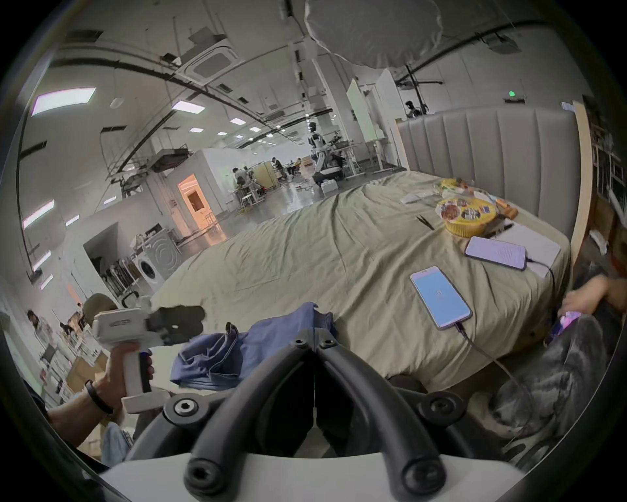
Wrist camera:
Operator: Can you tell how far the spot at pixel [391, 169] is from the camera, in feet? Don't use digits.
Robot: eleven feet
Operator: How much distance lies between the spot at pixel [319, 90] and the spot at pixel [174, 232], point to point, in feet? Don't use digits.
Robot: twenty-seven feet
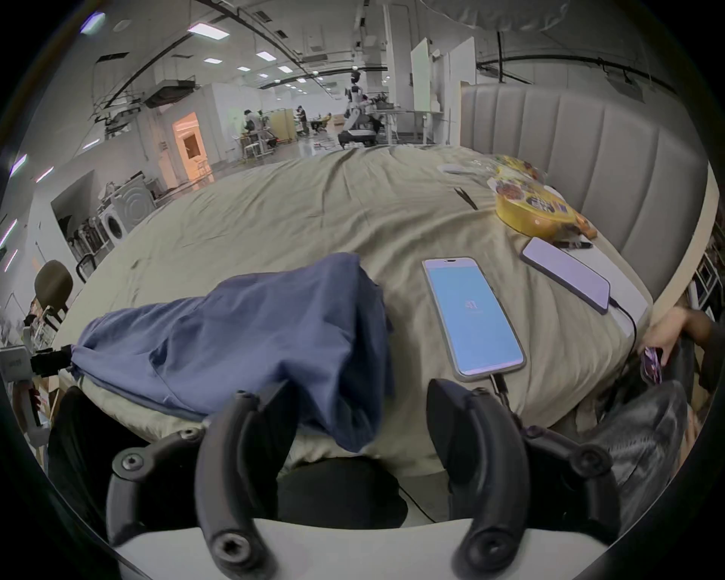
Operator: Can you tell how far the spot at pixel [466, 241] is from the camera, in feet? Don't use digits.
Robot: one foot
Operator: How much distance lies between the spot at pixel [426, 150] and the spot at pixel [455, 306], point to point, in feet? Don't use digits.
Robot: three feet
